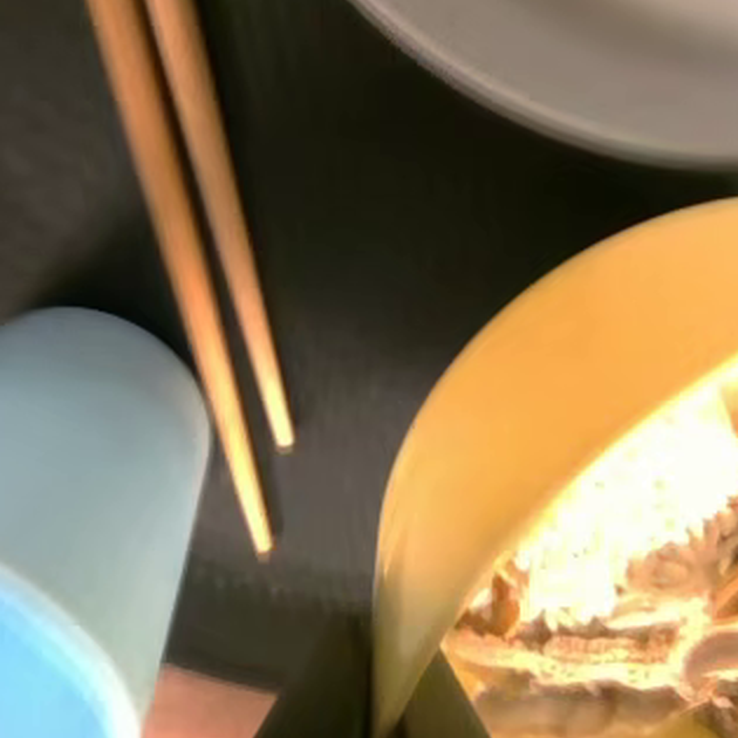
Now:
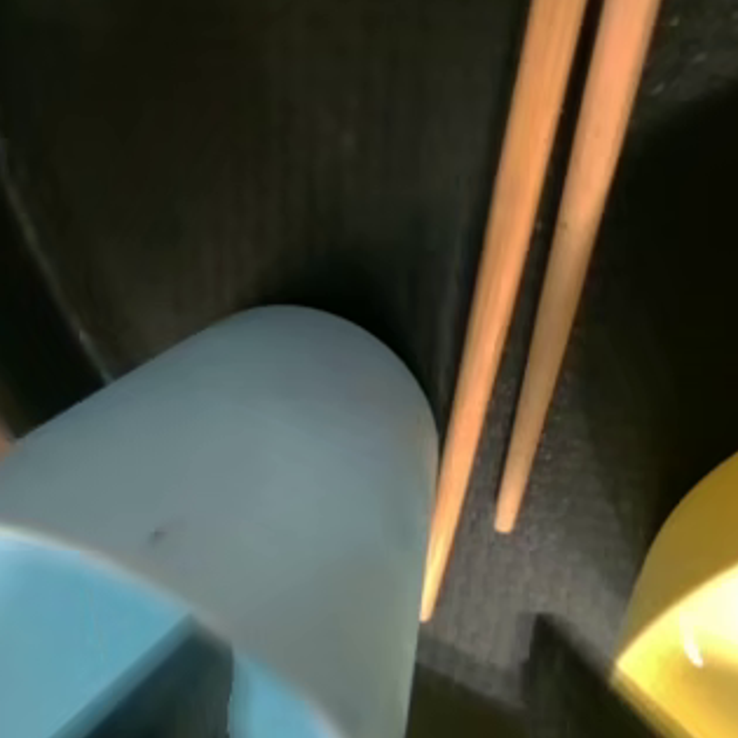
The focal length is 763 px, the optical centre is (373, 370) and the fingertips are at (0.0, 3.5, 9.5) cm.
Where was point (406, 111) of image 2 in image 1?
[51, 121]
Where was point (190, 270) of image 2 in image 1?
out of view
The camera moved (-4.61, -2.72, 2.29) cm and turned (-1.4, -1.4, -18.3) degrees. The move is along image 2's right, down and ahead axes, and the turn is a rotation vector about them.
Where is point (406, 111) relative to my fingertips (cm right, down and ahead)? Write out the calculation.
In image 1: (51, 121)
Lens distortion: small
With the camera's turn undone = (51, 121) rotated by (1.4, 1.4, 18.3) degrees = (167, 17)
Disparity in x = 167 − 406 = -239 px
Pixels from centre = 167 − 373 = -206 px
Depth = (focal length × move right − pixels from centre × move ahead) / disparity = (763 × (-4.61) − (-206) × 2.29) / (-239) = (-3517.43 − (-471.74)) / (-239) = -3045.69 / (-239) = 12.7 cm
Right of the camera = (x − centre x) × depth / focal length = (406 − 373) × 12.7 / 763 = 0.5 cm
Down from the camera = (y − centre y) × depth / focal length = (111 − 370) × 12.7 / 763 = -4.3 cm
Offset = (right, down, depth) − fingertips = (0.5, -4.3, 12.7) − (0.0, 3.5, 9.5) = (0.5, -7.8, 3.2) cm
Is that point where the fingertips would close? no
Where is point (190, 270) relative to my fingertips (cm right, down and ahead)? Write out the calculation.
In image 1: out of view, so can't triangulate
Estimated depth ≈ 15.4 cm
Right of the camera = (x − centre x) × depth / focal length = (190 − 373) × 15.4 / 763 = -3.7 cm
Down from the camera = (y − centre y) × depth / focal length = (270 − 370) × 15.4 / 763 = -2.0 cm
Offset = (right, down, depth) − fingertips = (-3.7, -2.0, 15.4) − (0.0, 3.5, 9.5) = (-3.7, -5.5, 5.9) cm
Is that point where the fingertips would close? no
